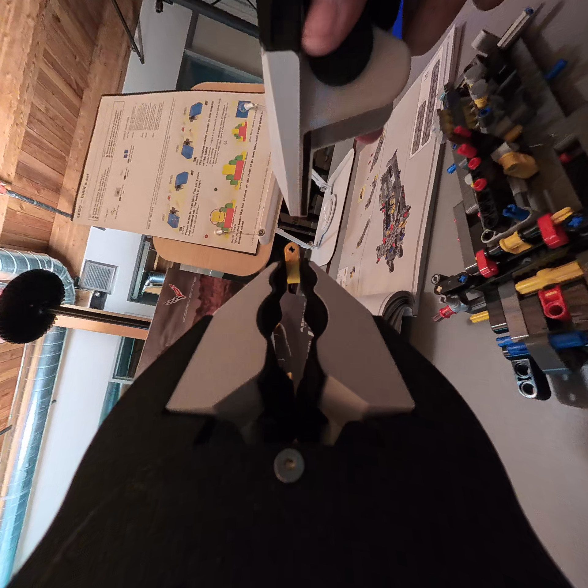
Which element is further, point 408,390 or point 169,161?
point 169,161

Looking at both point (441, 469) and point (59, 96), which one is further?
point (59, 96)

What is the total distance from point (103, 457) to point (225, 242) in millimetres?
413

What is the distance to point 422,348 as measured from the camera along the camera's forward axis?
0.621 ft

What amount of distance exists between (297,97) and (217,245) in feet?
1.206

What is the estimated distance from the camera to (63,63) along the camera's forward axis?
2.913 metres

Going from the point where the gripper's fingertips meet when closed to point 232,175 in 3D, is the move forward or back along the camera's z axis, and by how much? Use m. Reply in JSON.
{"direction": "forward", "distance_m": 0.289}

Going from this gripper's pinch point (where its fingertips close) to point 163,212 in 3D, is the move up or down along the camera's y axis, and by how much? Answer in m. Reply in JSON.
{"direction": "up", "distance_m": 0.141}

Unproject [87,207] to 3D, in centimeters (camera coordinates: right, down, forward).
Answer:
(-44.2, -18.4, 52.6)

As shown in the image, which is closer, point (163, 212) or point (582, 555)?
point (582, 555)

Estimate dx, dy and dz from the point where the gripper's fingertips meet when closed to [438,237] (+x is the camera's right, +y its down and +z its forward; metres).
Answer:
(0.117, -0.032, 0.047)

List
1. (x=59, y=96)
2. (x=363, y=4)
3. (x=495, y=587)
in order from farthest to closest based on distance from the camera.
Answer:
(x=59, y=96)
(x=363, y=4)
(x=495, y=587)

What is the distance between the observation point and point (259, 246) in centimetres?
42.8

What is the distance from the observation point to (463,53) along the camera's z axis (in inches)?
8.57

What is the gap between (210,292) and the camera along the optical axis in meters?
0.382

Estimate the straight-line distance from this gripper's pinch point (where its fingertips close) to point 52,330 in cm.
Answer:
350.6

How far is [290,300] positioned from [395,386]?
0.338m

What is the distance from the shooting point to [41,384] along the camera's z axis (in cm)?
257.7

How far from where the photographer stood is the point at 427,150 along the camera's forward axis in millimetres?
232

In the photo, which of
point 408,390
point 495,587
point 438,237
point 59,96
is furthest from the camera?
point 59,96

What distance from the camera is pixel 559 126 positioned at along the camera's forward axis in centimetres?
12.1

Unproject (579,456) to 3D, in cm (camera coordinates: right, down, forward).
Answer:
(11.2, 6.4, 9.7)

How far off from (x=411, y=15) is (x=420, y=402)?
0.168m

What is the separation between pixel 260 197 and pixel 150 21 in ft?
16.992

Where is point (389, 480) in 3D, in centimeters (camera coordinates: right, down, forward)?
(1.8, 3.6, 4.7)

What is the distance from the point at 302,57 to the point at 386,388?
0.417 ft

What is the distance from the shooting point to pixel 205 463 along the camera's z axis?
50 millimetres
